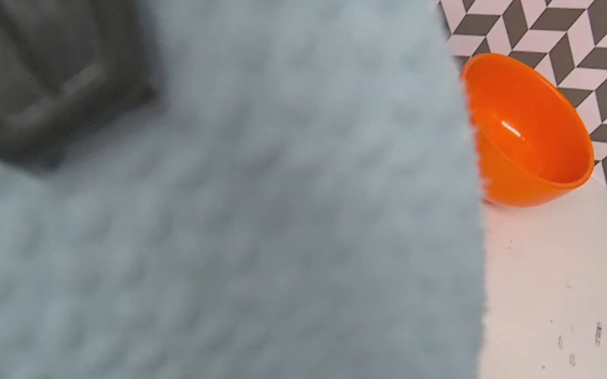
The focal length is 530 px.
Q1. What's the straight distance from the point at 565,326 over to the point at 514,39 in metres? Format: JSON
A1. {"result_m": 0.230}

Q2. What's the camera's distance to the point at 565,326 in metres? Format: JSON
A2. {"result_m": 0.408}

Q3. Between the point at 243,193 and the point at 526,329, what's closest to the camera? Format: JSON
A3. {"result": "point at 243,193"}

